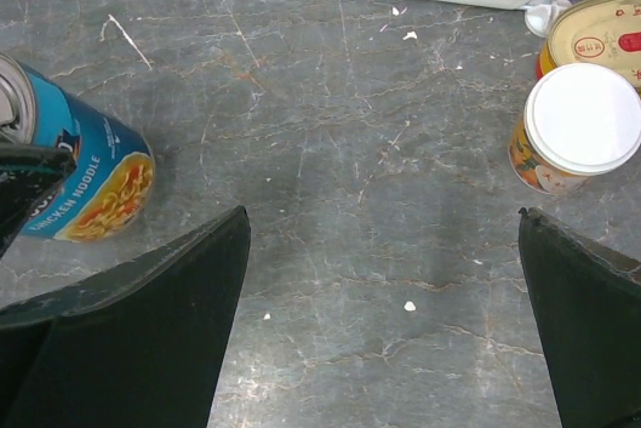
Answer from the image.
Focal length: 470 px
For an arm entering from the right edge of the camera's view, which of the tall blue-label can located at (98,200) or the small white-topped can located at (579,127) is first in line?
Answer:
The small white-topped can.
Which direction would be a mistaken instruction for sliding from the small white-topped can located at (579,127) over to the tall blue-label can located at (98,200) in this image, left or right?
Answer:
Right.
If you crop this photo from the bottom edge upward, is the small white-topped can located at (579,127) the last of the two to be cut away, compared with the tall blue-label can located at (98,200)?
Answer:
Yes.
